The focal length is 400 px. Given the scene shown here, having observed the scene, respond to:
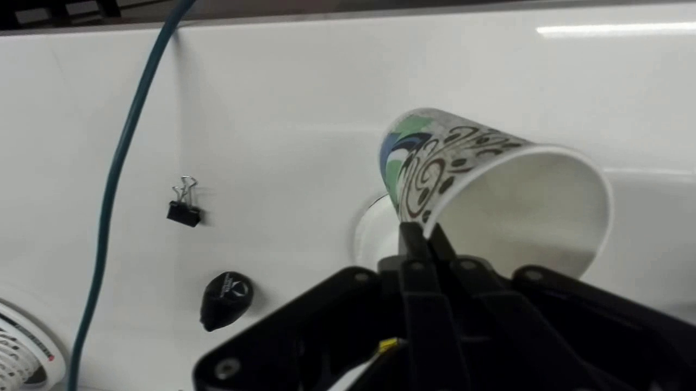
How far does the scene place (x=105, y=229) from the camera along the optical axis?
38.4 cm

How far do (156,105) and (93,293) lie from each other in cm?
20.9

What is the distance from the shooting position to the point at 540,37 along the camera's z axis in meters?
0.307

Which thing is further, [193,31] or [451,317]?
[193,31]

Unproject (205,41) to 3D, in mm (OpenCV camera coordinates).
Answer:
(-132, -144, 364)

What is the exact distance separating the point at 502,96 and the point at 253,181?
0.257m

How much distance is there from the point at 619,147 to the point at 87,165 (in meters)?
0.540

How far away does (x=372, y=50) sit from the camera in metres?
0.338

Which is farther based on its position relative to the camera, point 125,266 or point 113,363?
point 113,363

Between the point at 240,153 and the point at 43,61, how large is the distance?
0.220m

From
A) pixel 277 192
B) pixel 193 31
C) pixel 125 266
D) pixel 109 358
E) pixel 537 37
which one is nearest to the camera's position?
pixel 537 37

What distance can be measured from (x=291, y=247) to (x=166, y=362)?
36.5 cm

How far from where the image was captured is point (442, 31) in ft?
1.048

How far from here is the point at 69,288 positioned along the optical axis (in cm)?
59.6

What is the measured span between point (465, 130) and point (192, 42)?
291 mm

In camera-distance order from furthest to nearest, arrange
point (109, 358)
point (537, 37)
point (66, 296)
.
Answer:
point (109, 358) → point (66, 296) → point (537, 37)

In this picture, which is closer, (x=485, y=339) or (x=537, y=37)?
(x=485, y=339)

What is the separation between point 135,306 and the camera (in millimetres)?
584

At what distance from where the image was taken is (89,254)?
54.2 centimetres

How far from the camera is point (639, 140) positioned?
0.327 m

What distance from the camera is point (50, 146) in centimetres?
45.5

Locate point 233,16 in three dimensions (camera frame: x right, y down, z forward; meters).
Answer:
(-0.111, -0.173, 0.378)

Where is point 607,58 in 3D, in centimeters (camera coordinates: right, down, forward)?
(19.5, -10.7, 30.4)
